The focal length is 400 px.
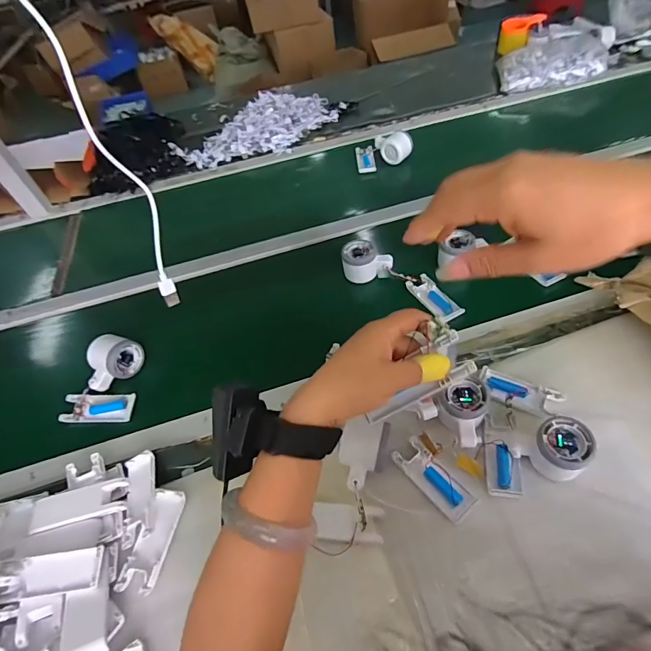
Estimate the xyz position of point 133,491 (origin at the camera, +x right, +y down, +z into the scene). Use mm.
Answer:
(-228, 201, 485)

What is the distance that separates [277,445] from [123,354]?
419mm

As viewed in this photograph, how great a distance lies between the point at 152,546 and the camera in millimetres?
447

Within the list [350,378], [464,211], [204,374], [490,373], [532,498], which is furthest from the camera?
[204,374]

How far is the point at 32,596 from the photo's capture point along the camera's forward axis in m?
0.407

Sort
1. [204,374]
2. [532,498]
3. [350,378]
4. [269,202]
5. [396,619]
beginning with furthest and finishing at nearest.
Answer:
[269,202], [204,374], [532,498], [396,619], [350,378]

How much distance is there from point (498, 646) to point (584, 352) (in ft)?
1.408

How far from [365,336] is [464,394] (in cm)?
21.4

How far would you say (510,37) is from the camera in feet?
3.962

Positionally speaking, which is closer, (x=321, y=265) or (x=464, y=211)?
(x=464, y=211)

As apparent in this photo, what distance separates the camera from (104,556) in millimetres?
432

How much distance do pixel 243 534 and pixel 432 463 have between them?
0.257 metres

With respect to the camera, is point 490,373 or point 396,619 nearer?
point 396,619

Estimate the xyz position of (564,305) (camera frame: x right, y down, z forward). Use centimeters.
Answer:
(35.7, -2.9, 56.9)

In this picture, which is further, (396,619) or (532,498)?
(532,498)

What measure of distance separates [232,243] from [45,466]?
20.24 inches

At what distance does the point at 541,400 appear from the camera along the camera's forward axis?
482 mm

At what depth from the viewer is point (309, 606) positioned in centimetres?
38.5

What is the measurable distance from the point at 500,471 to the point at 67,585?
47.5cm

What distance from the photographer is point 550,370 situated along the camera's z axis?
2.075 ft

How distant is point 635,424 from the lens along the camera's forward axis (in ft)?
1.643

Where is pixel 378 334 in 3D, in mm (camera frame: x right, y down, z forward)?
(43, 8, 312)

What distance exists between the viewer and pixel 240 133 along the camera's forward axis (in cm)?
102.3
